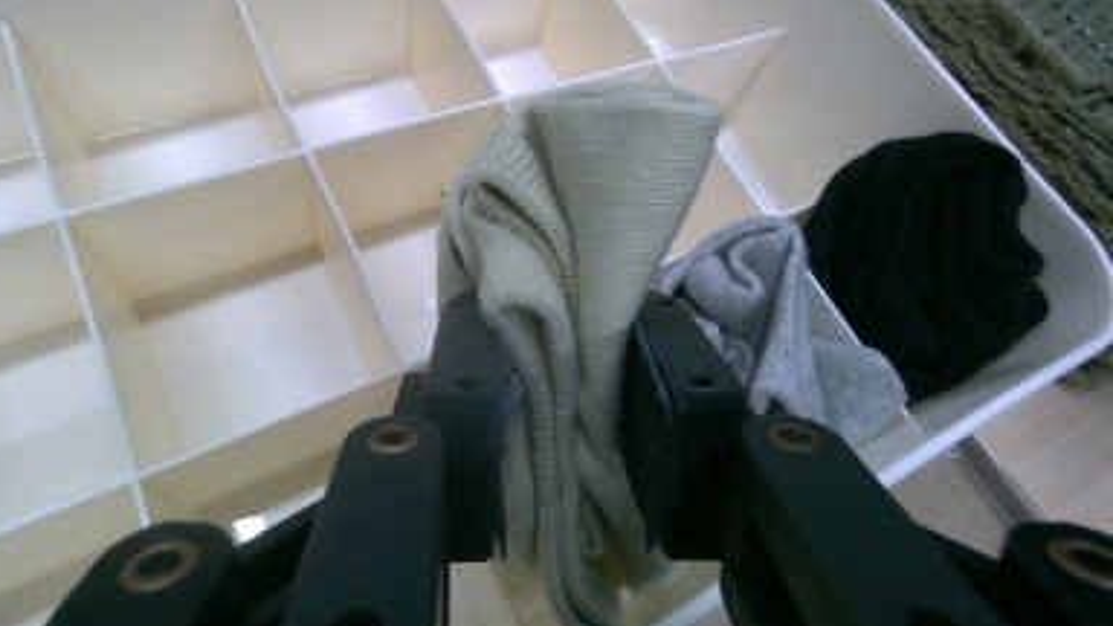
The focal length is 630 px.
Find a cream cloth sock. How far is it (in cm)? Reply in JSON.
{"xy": [569, 201], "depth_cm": 8.9}
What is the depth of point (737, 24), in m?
0.235
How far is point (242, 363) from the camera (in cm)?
18.2
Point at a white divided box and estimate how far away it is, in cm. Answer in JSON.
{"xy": [189, 126], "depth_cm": 20.9}
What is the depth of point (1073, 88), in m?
0.208
